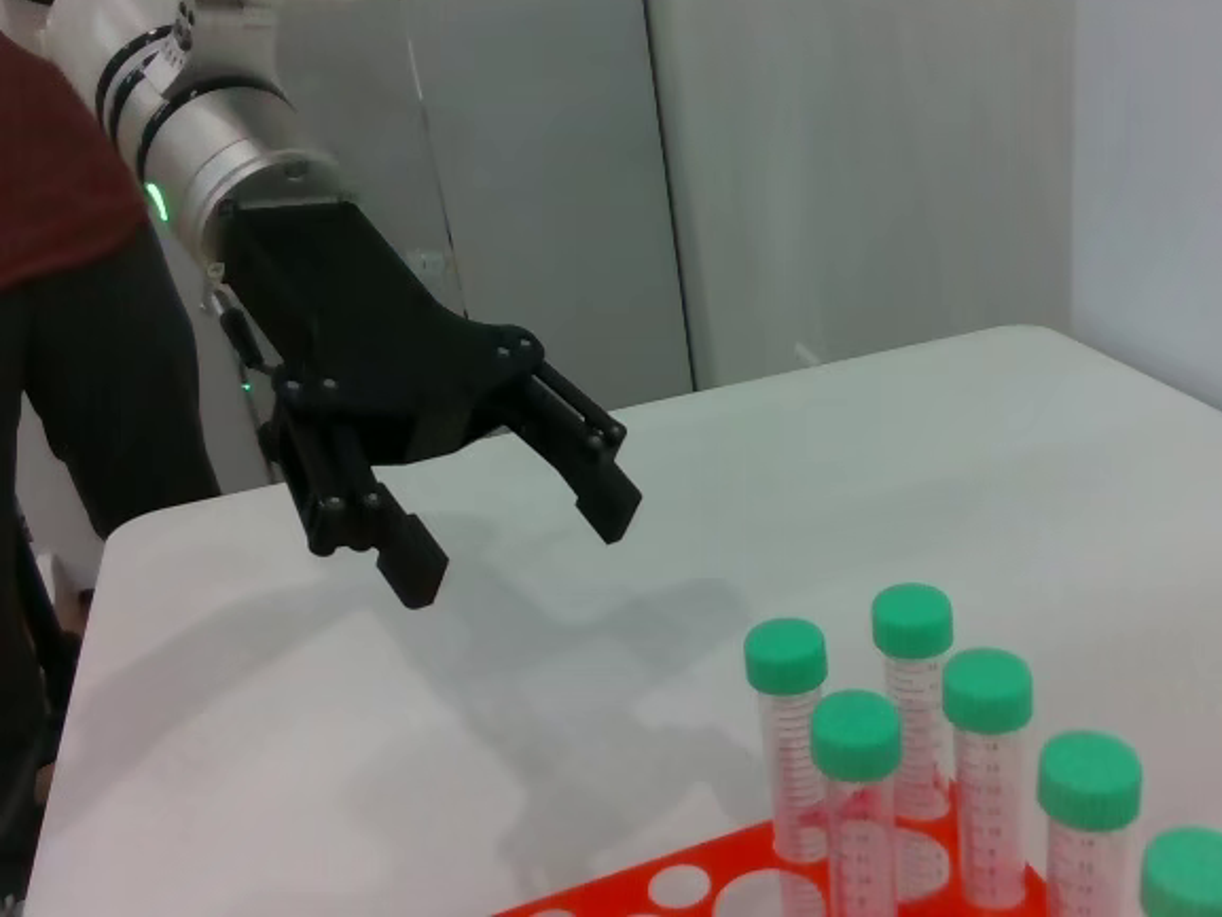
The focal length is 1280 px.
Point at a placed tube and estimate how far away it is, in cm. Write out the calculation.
Pixel: (1089, 790)
Edges: (1049, 823), (1131, 823)
Size in the image = 1131 - 1049 = 82 px
Real size ≈ 1.6 cm
Distance from the camera = focal length · real size / size in the image = 1280 · 1.6 / 82 = 25.0 cm
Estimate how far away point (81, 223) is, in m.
1.254
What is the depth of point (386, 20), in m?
2.160
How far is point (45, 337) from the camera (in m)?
1.283
